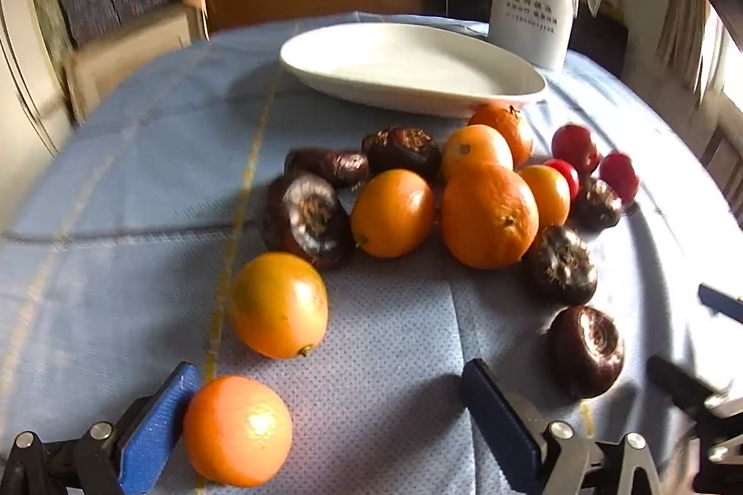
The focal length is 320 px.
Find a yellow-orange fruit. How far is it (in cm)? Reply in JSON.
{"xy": [279, 305], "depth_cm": 9.8}
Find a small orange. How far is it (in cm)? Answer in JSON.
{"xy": [238, 430], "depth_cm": 7.8}
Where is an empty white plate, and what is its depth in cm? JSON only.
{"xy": [411, 69], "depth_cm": 26.3}
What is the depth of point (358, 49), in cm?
29.6
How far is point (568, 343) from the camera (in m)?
0.096
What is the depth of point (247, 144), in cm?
20.6
